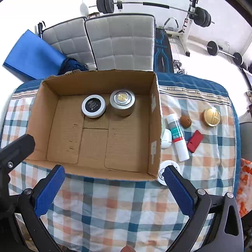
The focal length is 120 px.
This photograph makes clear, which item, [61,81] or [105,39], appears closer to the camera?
[61,81]

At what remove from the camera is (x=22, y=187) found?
0.293 meters

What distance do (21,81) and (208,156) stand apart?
1065 mm

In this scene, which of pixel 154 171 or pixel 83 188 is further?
pixel 83 188

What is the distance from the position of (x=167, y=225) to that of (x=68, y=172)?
33.0 centimetres

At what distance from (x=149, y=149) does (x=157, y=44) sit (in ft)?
4.889

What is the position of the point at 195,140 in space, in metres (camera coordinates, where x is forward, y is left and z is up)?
(0.328, -0.220, -0.043)

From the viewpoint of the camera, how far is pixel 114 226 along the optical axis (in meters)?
0.259

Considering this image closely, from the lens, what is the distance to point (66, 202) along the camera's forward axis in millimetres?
284

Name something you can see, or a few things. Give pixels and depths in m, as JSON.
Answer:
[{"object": "checked-cloth bench", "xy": [114, 203], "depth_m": 0.286}, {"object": "brown cardboard box", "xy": [154, 124], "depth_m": 0.287}]

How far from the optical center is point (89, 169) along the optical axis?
0.957 feet

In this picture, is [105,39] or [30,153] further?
[105,39]

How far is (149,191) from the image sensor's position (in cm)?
29.5

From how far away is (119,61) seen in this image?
2.437 ft

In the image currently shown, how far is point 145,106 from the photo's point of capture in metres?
0.369

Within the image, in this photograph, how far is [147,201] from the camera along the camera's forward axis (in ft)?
0.935

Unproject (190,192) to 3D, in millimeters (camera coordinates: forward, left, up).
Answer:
(68, -48, -47)

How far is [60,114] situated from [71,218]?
14.05 inches
